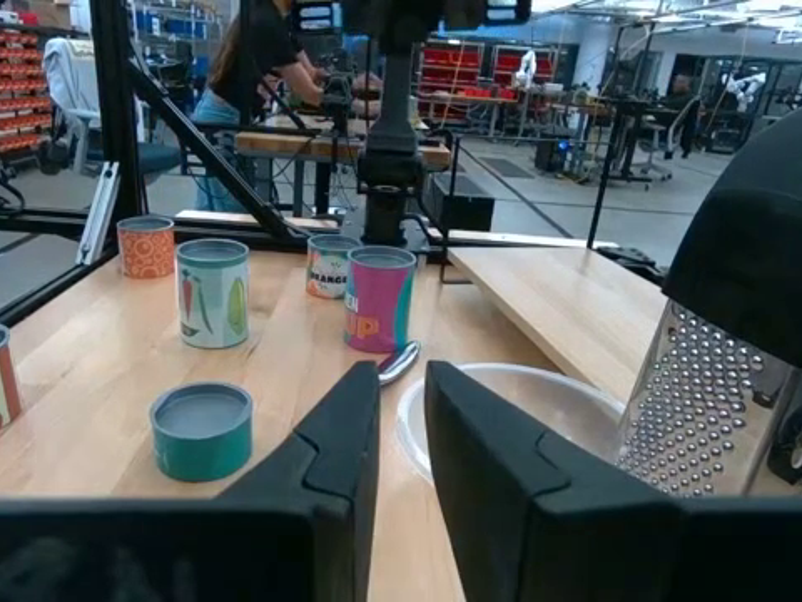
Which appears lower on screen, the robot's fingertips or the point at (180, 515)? the point at (180, 515)
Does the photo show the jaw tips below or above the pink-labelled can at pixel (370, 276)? below
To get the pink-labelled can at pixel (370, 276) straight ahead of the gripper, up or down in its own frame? down
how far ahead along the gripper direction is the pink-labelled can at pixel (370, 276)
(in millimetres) about 356 mm
